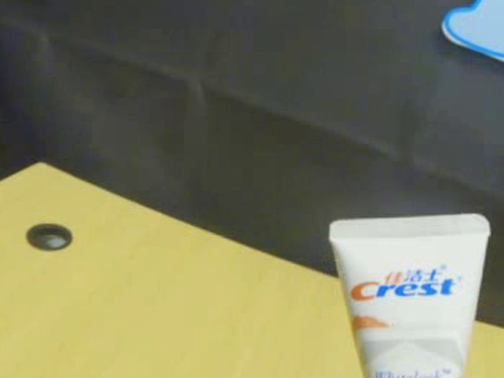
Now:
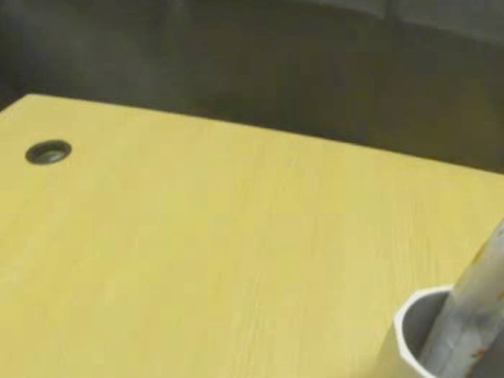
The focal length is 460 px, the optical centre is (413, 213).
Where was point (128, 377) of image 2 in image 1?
out of view
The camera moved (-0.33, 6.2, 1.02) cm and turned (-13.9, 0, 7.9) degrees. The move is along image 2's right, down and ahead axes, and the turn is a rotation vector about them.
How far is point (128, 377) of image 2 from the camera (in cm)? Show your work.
In image 1: out of view, so can't triangulate
Depth by eye ≈ 22.6 cm
